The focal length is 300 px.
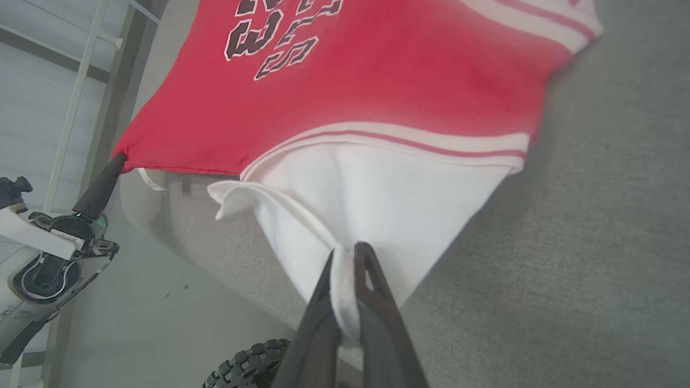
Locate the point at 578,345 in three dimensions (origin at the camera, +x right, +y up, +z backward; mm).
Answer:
(93, -60, -116)

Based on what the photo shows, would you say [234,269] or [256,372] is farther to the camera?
[256,372]

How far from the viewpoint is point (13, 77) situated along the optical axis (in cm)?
149.3

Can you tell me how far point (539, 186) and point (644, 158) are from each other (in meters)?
0.04

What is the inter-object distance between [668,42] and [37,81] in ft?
7.64

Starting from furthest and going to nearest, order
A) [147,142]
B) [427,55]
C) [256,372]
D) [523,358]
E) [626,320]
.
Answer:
[256,372]
[147,142]
[427,55]
[523,358]
[626,320]

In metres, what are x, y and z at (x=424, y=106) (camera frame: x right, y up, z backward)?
(0.039, 0.042, -0.148)

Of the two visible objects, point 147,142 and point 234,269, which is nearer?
point 234,269

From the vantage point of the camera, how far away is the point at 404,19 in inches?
6.61

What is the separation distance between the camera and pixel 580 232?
4.66 inches

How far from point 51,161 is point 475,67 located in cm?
234.6

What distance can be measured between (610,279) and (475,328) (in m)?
0.06

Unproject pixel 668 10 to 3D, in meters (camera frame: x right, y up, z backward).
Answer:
(0.124, 0.071, -0.110)

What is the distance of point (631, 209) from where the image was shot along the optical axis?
0.11 metres

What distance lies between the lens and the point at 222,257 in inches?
11.35

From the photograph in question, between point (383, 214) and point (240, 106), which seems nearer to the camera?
point (383, 214)

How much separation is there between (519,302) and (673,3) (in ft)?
0.43

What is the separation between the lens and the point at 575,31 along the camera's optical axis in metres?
0.13

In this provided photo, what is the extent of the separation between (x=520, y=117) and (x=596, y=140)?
30mm

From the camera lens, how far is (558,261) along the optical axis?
0.402 feet

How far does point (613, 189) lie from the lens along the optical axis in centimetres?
11.3

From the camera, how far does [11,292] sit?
0.944 ft

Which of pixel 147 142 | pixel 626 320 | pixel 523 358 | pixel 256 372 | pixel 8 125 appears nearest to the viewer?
pixel 626 320
